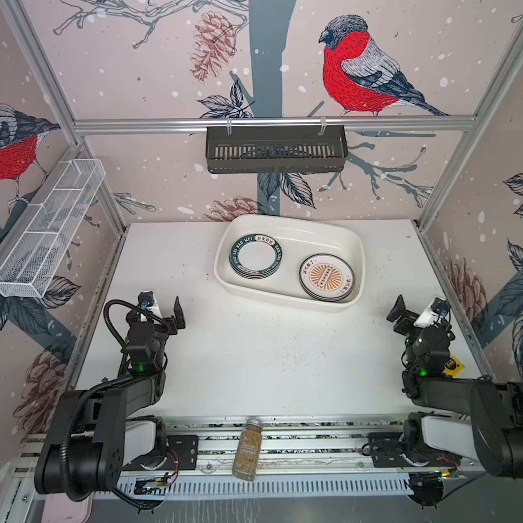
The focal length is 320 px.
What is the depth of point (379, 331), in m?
0.966
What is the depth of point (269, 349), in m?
0.914
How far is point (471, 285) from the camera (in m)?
0.991
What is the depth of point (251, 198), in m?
1.201
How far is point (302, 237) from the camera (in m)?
1.170
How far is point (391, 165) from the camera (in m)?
1.085
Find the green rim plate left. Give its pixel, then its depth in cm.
(256, 256), 110.6 cm
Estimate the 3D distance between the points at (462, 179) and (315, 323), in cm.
67.4
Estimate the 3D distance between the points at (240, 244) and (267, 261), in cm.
12.2
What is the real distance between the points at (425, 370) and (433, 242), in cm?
67.6
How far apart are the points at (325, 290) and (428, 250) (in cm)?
49.0
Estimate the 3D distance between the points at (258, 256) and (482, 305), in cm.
70.0
